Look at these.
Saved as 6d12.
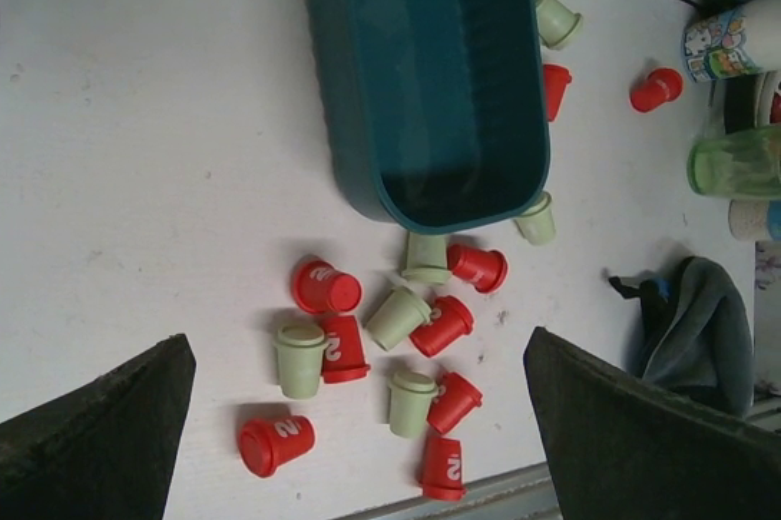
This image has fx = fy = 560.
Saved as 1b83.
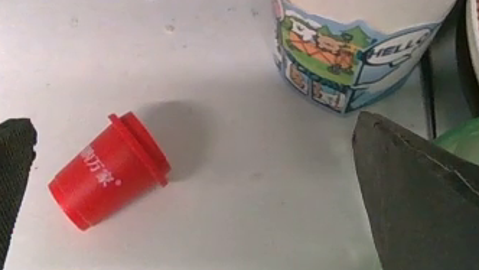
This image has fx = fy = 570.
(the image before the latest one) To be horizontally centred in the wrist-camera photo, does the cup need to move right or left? Right
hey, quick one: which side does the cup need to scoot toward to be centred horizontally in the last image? Right
